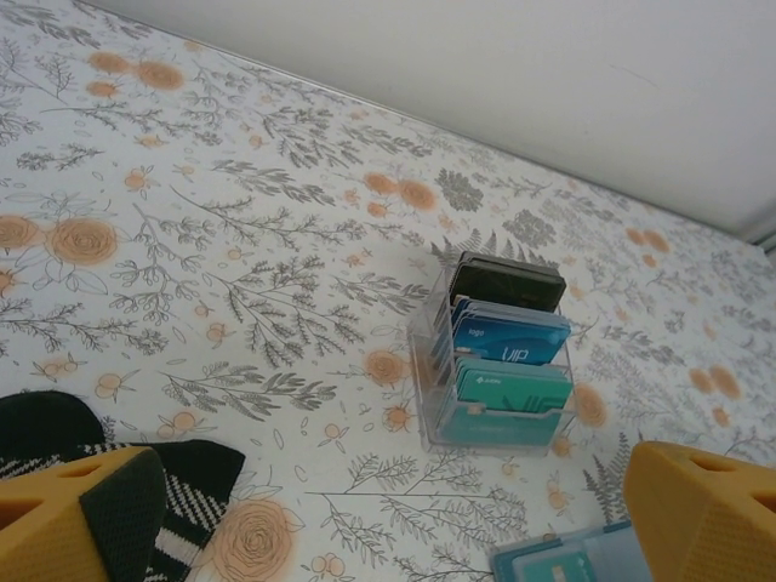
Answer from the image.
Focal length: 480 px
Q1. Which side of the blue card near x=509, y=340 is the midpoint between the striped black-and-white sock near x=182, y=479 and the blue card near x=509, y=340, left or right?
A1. left

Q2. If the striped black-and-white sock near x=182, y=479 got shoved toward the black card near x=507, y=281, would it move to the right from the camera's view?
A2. yes

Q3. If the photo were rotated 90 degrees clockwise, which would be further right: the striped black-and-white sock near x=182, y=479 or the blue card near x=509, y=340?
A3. the blue card

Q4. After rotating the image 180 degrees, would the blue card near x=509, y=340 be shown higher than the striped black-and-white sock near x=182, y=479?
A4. no

